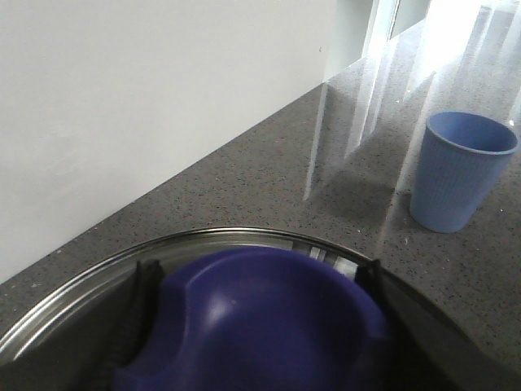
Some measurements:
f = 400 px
the pale blue cup estimated length = 4.7 inches
camera-to-pale blue cup distance = 14.3 inches
